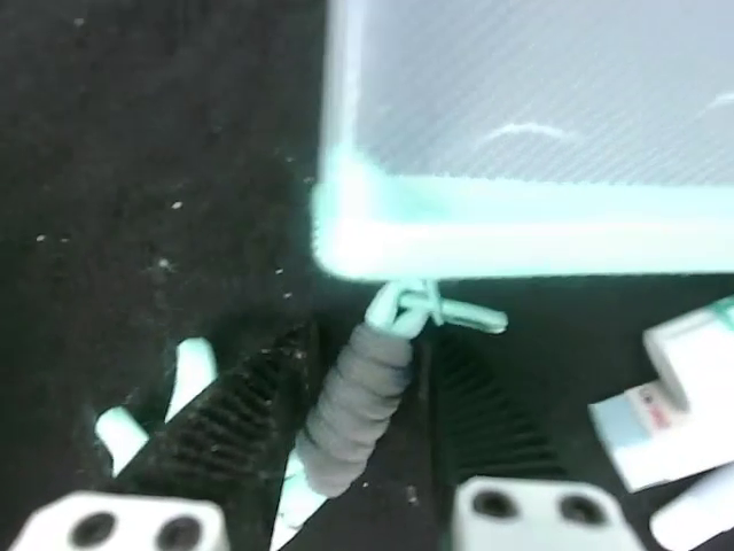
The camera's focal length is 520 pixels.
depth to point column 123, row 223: 11.5cm.
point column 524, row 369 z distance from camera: 12.8cm.
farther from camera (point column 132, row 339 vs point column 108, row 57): Point column 132, row 339.
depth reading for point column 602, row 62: 9.7cm.
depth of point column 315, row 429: 11.2cm.
